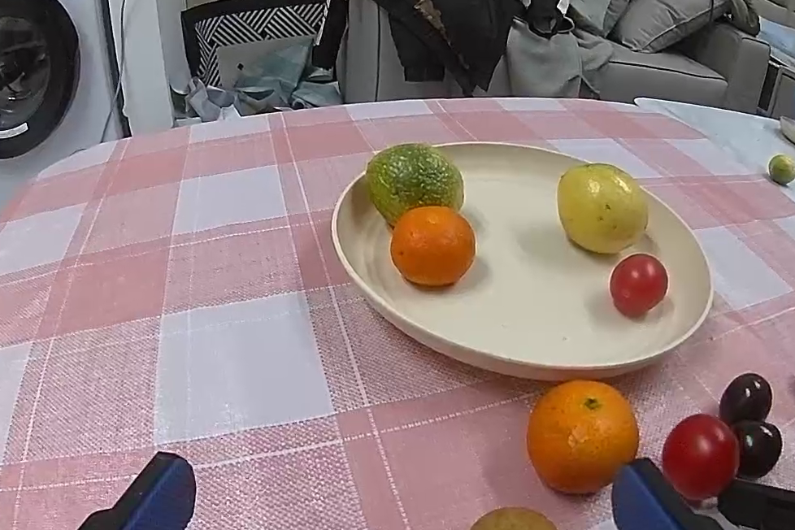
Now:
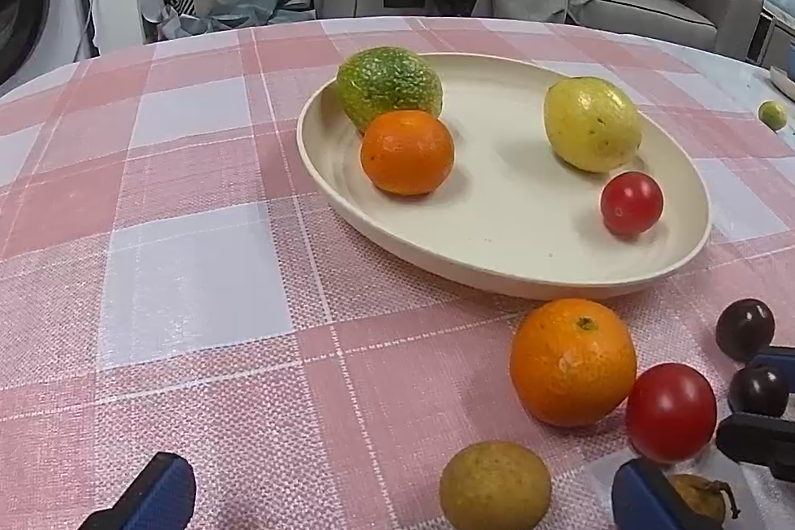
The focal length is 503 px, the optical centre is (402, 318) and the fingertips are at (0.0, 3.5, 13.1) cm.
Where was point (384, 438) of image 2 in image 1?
[415, 507]
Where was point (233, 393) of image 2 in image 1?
[281, 468]
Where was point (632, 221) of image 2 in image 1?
[638, 302]
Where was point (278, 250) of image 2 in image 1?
[317, 339]
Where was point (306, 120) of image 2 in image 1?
[339, 214]
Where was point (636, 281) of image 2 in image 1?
[642, 359]
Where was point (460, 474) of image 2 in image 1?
out of view
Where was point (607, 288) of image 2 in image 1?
[614, 368]
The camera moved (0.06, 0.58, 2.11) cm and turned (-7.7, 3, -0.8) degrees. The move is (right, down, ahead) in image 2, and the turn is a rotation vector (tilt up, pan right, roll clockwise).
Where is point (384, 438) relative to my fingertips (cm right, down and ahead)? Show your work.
Same point in image 1: (415, 507)
Lens distortion: small
With the camera's turn undone = (415, 507) rotated by (7.7, -3, 0.8) degrees = (387, 433)
Disparity in y = 433 - 438 = -5 px, too small to triangulate
Depth by eye: about 13.7 cm
Right of the camera = (x - centre x) * depth / focal length = (384 - 402) * 13.7 / 503 = -0.5 cm
Down from the camera = (y - centre y) * depth / focal length = (438 - 318) * 13.7 / 503 = 3.3 cm
Offset = (right, down, depth) - fingertips = (-0.5, 3.3, 13.7) - (0.0, 3.5, 13.1) = (-0.5, -0.2, 0.6) cm
Between the fingers? maybe
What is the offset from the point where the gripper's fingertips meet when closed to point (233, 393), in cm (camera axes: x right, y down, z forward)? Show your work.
Same point in image 1: (281, 468)
Lens distortion: too large to triangulate
Depth by eye: about 14.1 cm
Right of the camera: about -5.0 cm
Down from the camera: about 2.2 cm
Offset = (right, down, depth) - fingertips = (-5.0, 2.2, 14.1) - (0.0, 3.5, 13.1) = (-5.0, -1.3, 1.0) cm
Between the fingers? maybe
